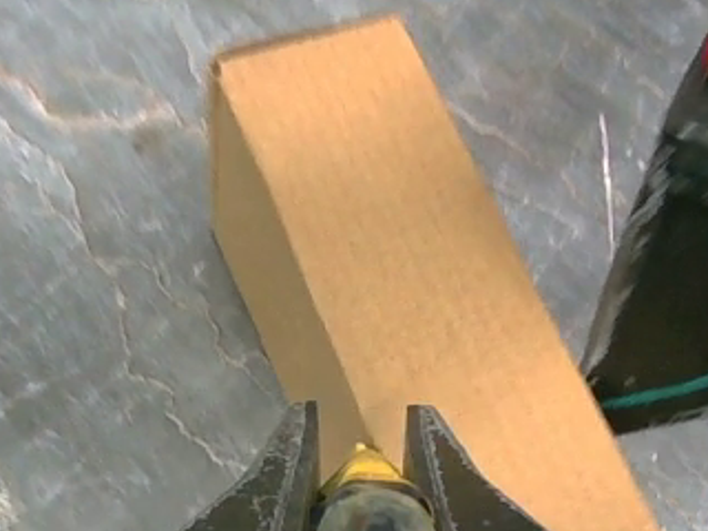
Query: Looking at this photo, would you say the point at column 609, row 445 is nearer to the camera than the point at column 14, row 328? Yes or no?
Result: yes
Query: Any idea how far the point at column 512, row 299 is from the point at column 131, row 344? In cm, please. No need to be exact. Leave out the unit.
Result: 13
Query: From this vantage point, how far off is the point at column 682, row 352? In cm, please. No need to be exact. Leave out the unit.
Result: 17
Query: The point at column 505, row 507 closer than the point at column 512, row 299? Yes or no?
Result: yes
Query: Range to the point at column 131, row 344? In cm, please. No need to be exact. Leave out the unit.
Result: 26
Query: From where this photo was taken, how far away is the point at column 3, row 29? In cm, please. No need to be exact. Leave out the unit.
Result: 29
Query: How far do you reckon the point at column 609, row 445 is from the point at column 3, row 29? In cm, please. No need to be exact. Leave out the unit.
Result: 24
